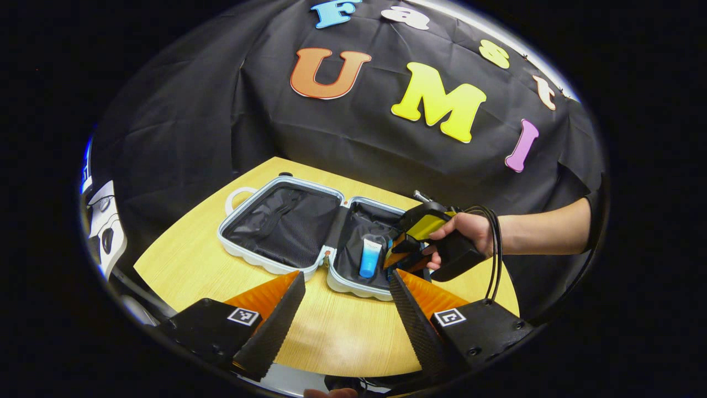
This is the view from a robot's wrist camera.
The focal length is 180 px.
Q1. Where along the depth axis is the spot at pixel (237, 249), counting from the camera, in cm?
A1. The spot at pixel (237, 249) sits about 25.0 cm away.

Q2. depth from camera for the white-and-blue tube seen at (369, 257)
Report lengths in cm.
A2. Roughly 36.9 cm from the viewpoint.

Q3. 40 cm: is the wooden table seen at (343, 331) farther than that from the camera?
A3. no

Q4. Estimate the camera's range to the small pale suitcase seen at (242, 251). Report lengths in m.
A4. Depth: 0.251 m.

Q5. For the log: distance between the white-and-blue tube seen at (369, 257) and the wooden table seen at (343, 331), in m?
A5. The distance is about 0.192 m.

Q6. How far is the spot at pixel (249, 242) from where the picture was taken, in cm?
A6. Depth: 27.6 cm.

